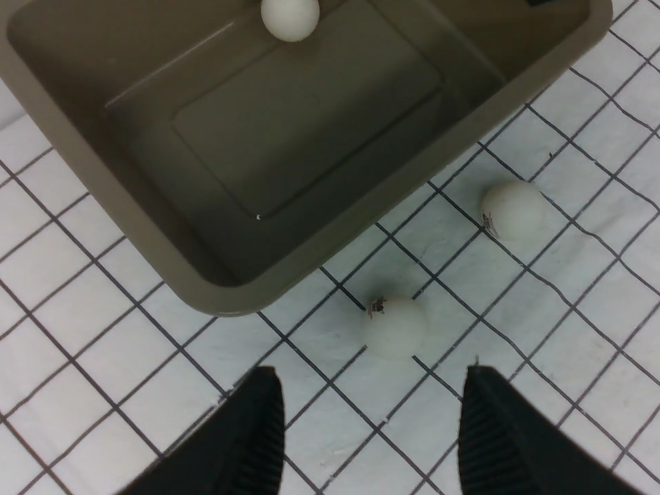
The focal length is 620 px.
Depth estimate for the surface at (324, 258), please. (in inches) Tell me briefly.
The camera depth at the surface at (324, 258) is 12.2 inches.
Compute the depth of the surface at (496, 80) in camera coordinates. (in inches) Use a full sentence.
From the look of it, the surface at (496, 80) is 17.5 inches from the camera.
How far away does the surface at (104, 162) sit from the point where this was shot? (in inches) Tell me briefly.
The depth of the surface at (104, 162) is 12.7 inches.
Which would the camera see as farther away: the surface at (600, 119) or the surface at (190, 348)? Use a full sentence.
Looking at the surface at (600, 119) and the surface at (190, 348), the one further back is the surface at (600, 119).
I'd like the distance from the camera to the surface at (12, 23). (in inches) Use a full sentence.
From where the picture was taken, the surface at (12, 23) is about 13.6 inches away.
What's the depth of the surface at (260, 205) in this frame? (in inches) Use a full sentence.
Measured from the camera, the surface at (260, 205) is 16.1 inches away.
